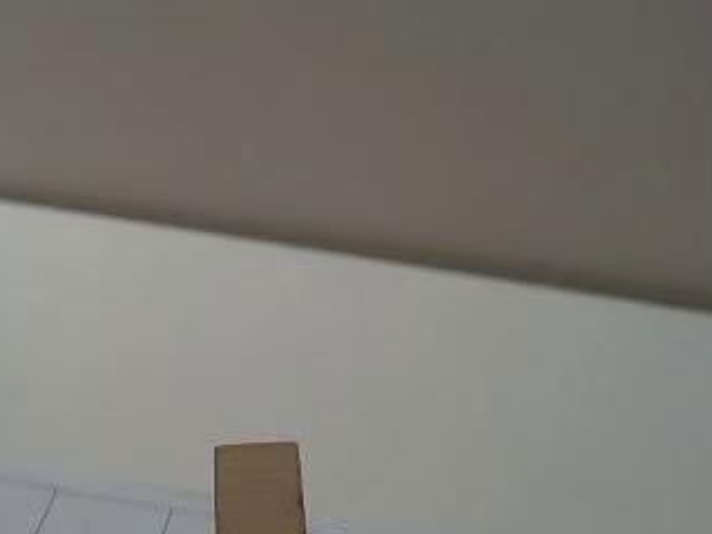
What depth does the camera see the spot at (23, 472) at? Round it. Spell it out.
Twenty-nine centimetres.
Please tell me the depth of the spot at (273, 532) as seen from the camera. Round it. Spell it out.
Sixteen centimetres.
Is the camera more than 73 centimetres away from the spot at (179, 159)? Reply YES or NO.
NO.
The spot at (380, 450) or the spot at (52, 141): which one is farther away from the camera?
The spot at (52, 141).
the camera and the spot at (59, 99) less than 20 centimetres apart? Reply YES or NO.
NO.
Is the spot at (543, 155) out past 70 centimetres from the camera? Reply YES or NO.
NO.
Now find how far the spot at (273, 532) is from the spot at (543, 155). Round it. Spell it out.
Twenty-two centimetres.
